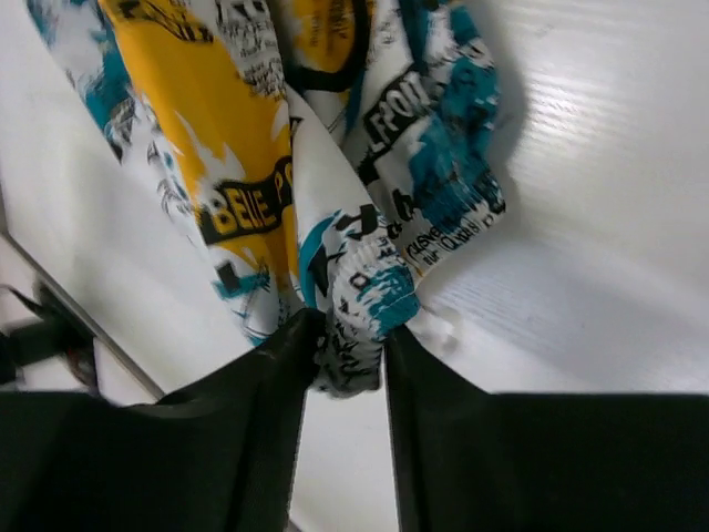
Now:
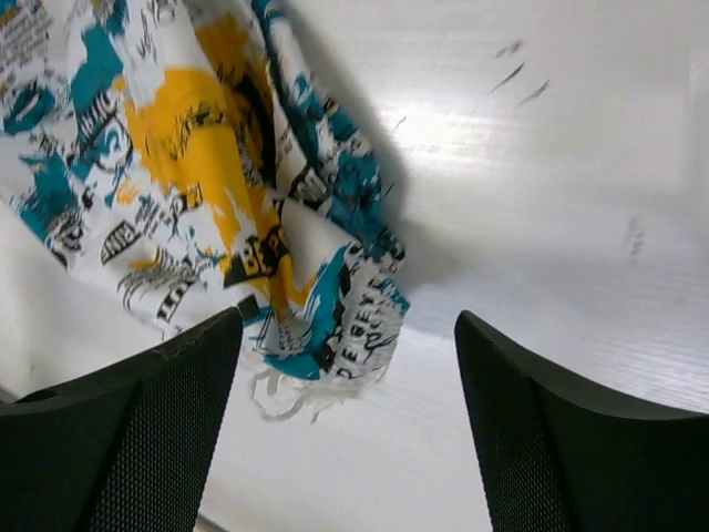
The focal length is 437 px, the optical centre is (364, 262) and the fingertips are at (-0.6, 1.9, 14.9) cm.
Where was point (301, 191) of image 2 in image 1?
[393, 100]
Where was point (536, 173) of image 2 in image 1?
out of view
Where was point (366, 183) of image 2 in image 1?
[479, 103]
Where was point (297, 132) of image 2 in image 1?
[405, 21]
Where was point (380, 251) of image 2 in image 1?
[476, 196]
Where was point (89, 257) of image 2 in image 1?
[138, 153]
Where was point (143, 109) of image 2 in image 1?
out of view
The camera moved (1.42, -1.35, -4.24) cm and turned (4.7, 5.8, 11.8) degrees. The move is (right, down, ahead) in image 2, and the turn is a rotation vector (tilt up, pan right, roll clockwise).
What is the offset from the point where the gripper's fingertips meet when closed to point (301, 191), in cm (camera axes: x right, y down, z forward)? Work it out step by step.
Match in image 1: (393, 100)
Lens distortion: small
Without the rotation = (393, 100) rotated by (-4.7, -5.8, -11.8) degrees = (320, 141)
Shift in y = 141 - 191 = -50 px
Pixels from centre = 141 - 262 = -121 px
Depth = (focal length * move down - pixels from centre * move ahead) / shift = (437 * (-1.35) - (-121) * (-4.24)) / (-50) = (-589.95 - 513.04) / (-50) = -1102.99 / (-50) = 22.1 cm
Right of the camera = (x - centre x) * depth / focal length = (301 - 364) * 22.1 / 437 = -3.2 cm
Down from the camera = (y - centre y) * depth / focal length = (191 - 262) * 22.1 / 437 = -3.6 cm
Offset = (right, down, depth) - fingertips = (-3.2, -3.6, 22.1) - (-0.6, 1.9, 14.9) = (-2.6, -5.5, 7.2) cm
Between the fingers? no
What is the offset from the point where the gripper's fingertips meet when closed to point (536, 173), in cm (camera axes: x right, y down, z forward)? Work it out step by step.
Match in image 1: out of view, so can't triangulate
Estimated depth ≈ 19.6 cm
Right of the camera = (x - centre x) * depth / focal length = (536 - 364) * 19.6 / 437 = 7.7 cm
Down from the camera = (y - centre y) * depth / focal length = (173 - 262) * 19.6 / 437 = -4.0 cm
Offset = (right, down, depth) - fingertips = (7.7, -4.0, 19.6) - (-0.6, 1.9, 14.9) = (8.3, -5.9, 4.7) cm
Between the fingers? no
